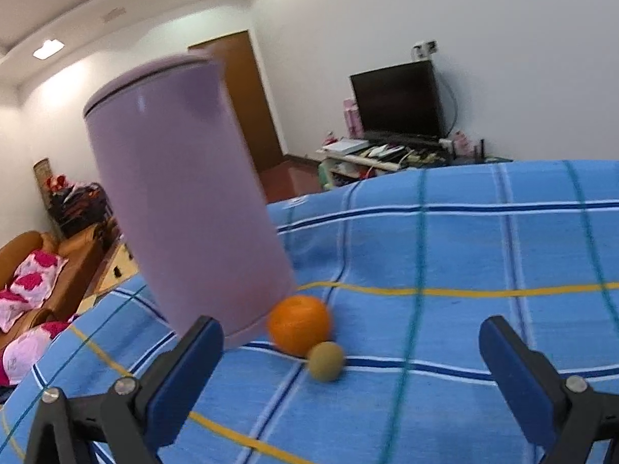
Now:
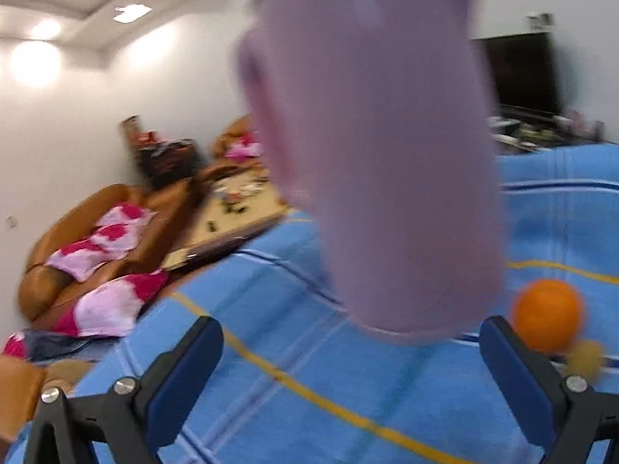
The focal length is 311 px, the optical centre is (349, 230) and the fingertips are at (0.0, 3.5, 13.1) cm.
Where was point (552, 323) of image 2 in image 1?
[294, 330]
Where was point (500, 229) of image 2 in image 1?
[279, 260]
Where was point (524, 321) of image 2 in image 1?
[272, 330]
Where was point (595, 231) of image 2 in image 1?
[373, 250]
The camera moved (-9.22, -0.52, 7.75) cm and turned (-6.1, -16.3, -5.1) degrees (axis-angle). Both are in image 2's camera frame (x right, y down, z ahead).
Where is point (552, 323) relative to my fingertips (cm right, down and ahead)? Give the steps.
Same point in image 1: (294, 330)
Lens distortion: too large to triangulate
Depth by eye ≈ 13.0 cm
Right of the camera ≈ 10.4 cm
Down from the camera ≈ 4.8 cm
From the fingertips = (right, down, depth) − fingertips = (10.4, 4.8, 13.0) − (0.0, 3.5, 13.1) = (10.4, 1.3, -0.1) cm
Between the fingers? no
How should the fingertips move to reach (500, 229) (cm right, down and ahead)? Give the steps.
Same point in image 1: (279, 260)
Lens distortion: too large to triangulate
Depth by eye ≈ 17.3 cm
Right of the camera ≈ 9.2 cm
Down from the camera ≈ -0.1 cm
From the fingertips = (right, down, depth) − fingertips = (9.2, -0.1, 17.3) − (0.0, 3.5, 13.1) = (9.2, -3.6, 4.2) cm
Between the fingers? no
